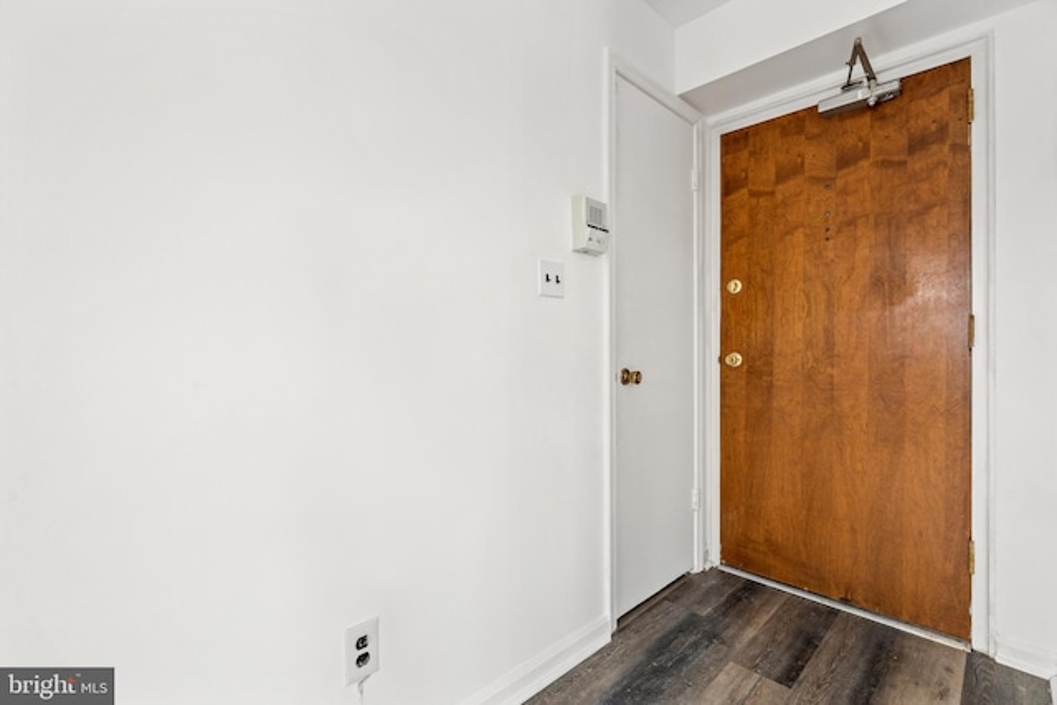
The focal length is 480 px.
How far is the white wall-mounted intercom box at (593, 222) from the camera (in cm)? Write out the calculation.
Endpoints: (589, 197), (590, 254)
Physical size ≈ 20.7 cm
Size in the image = sqrt((590 - 589)^2 + (254 - 197)^2) = 57 px
Distance = focal length * physical size / size in the image = 480 * 20.7 / 57 = 174.3 cm
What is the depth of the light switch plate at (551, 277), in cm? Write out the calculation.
Endpoints: (551, 260), (551, 297)
Physical size ≈ 12.7 cm
Size in the image = 297 - 260 = 37 px
Distance = focal length * physical size / size in the image = 480 * 12.7 / 37 = 164.8 cm
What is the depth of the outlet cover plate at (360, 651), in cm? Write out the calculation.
Endpoints: (362, 621), (362, 682)
Physical size ≈ 15.0 cm
Size in the image = 682 - 621 = 61 px
Distance = focal length * physical size / size in the image = 480 * 15.0 / 61 = 118.0 cm
